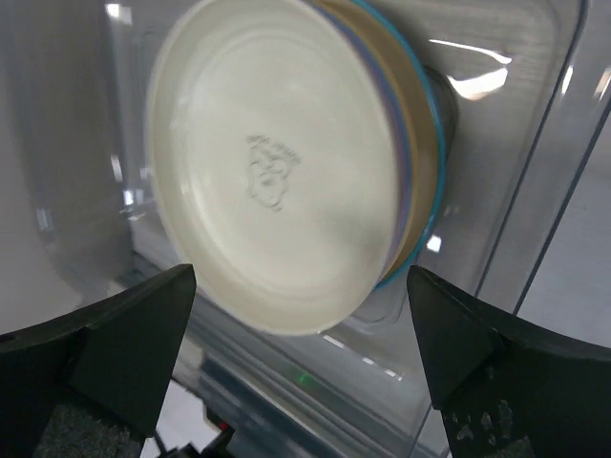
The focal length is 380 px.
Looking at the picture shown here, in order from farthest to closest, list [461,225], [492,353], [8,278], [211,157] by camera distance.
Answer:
[8,278]
[211,157]
[461,225]
[492,353]

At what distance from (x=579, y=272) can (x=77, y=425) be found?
22.3cm

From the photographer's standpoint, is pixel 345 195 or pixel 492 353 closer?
pixel 492 353

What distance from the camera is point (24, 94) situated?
0.35 metres

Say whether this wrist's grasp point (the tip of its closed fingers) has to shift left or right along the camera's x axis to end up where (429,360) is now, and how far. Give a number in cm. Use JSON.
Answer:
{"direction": "right", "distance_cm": 4.4}

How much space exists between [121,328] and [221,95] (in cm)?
16.3

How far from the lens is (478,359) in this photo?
0.09 m

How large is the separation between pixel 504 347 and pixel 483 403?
0.02 m

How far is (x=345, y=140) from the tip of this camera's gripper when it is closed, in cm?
7.4

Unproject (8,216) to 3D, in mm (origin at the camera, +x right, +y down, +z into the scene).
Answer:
(-328, -11, 397)

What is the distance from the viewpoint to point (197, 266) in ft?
0.89

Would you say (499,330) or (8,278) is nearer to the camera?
(499,330)

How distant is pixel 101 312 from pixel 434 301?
94 millimetres

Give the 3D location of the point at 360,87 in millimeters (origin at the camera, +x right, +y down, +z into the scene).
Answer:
(22, -65, 174)

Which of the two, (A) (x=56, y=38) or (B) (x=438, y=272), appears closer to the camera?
(B) (x=438, y=272)

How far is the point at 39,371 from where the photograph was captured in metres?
0.07

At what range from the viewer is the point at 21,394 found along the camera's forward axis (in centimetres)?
6.3

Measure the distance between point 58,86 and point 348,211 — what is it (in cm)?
33.2

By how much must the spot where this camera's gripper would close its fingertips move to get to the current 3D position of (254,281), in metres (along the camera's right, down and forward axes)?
(-0.034, 0.017, 0.102)

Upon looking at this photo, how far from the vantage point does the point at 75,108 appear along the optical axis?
37.3cm

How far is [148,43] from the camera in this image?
33.5 cm

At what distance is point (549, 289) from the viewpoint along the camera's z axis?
206 millimetres

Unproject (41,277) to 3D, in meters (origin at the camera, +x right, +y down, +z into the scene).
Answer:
(-0.332, 0.062, 0.451)

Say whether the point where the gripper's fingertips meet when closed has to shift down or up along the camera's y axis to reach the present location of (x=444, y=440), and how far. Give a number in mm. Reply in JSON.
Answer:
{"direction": "down", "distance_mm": 43}

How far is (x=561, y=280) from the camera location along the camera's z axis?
0.658 ft

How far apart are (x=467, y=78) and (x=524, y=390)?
0.17 m

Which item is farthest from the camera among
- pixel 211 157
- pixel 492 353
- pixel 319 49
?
pixel 211 157
